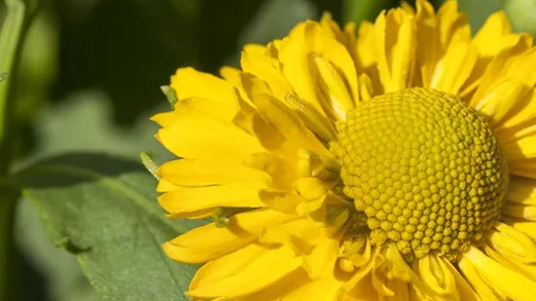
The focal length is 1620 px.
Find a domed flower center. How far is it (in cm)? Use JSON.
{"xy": [423, 171], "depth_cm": 17.9}
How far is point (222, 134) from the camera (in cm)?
17.2
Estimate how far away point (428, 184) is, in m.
0.178
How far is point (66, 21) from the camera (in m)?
0.290
